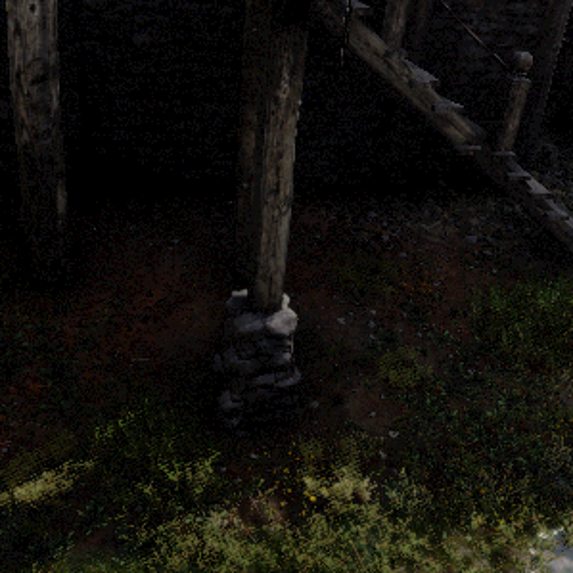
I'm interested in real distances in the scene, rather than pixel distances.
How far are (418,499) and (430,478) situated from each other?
29 cm

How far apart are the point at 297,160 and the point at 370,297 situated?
284cm

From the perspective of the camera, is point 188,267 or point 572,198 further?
point 572,198

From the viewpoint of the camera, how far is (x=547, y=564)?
526cm

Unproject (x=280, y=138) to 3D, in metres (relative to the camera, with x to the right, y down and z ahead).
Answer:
(-0.03, -1.21, 4.90)

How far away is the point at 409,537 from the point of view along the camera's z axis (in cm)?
544

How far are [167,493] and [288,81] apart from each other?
3569 mm

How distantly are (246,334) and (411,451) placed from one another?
82.8 inches

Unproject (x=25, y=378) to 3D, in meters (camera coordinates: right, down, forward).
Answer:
(-2.57, 0.88, 6.56)

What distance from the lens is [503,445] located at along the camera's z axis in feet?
21.3

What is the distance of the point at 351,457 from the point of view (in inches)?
238

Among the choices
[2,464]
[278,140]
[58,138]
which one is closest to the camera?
[278,140]

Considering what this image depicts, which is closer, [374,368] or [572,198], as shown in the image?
[374,368]

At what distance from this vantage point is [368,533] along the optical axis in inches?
215

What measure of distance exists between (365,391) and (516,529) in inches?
82.3

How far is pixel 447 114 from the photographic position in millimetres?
7580

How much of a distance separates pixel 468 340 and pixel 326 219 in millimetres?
3083

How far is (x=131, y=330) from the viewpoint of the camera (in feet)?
24.3

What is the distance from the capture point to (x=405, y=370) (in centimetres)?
706

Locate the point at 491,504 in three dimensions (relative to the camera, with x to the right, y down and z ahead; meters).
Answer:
(1.90, 1.98, 5.68)

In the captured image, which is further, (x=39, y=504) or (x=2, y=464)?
(x=2, y=464)

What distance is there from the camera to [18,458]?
5.61m

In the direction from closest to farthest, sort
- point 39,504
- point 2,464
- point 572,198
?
point 39,504 < point 2,464 < point 572,198
